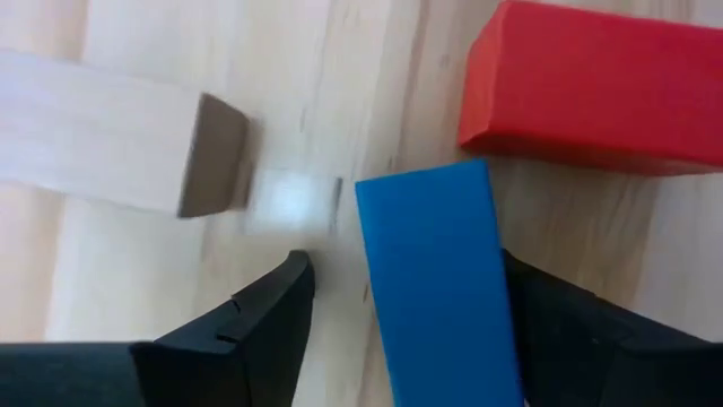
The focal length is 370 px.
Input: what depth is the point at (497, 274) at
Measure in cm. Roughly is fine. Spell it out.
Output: seven centimetres
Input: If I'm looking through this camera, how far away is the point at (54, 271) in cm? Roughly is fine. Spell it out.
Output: ten centimetres
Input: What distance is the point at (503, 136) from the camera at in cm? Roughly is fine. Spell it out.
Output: seven centimetres
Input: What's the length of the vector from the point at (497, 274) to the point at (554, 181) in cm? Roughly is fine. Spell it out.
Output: four centimetres
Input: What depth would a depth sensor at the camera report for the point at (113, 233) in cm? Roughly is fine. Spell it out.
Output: ten centimetres
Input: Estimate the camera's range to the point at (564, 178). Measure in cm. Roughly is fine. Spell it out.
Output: ten centimetres
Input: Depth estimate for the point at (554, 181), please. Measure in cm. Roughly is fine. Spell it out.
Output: ten centimetres
